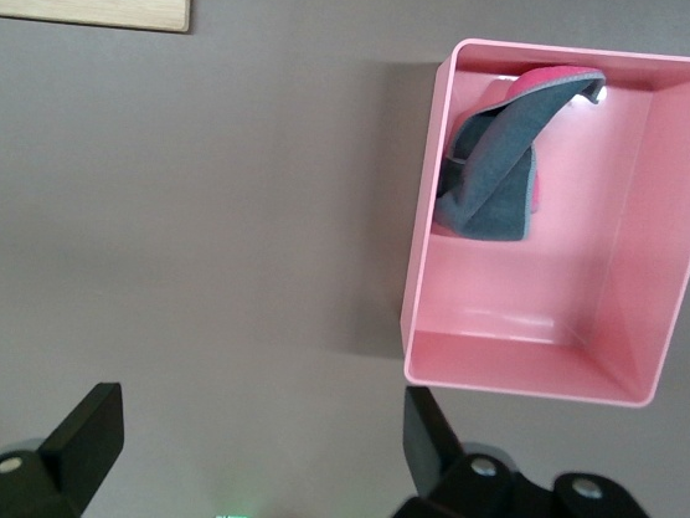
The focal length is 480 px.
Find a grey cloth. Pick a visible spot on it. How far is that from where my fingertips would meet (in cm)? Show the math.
Where the fingertips would meet: pixel (267, 396), depth ≈ 16.4 cm
Grey cloth: pixel (488, 170), depth ≈ 46.1 cm
Ahead = object depth - fingertip depth = 46.1 - 16.4 = 29.7 cm
Right of the fingertips ≈ 19.2 cm
Down from the fingertips ≈ -10.9 cm
Distance = √(ahead² + right² + down²) = √(29.7² + 19.2² + (-10.9)²) = 37.0 cm
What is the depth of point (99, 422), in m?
0.133
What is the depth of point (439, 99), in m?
0.448
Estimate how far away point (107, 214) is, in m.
0.556
